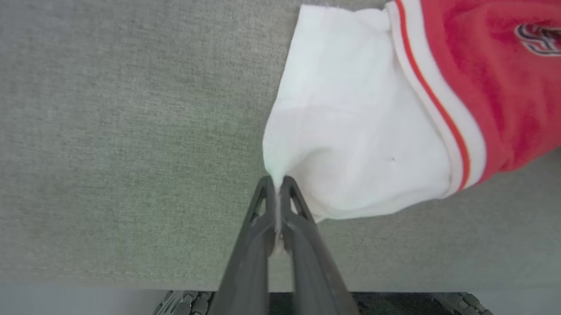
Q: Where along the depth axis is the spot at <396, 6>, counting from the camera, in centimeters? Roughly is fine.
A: 11
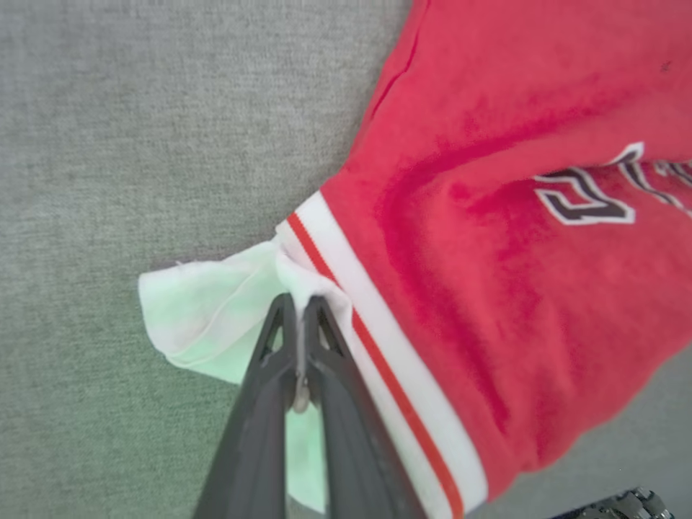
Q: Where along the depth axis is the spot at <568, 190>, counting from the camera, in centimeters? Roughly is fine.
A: 13
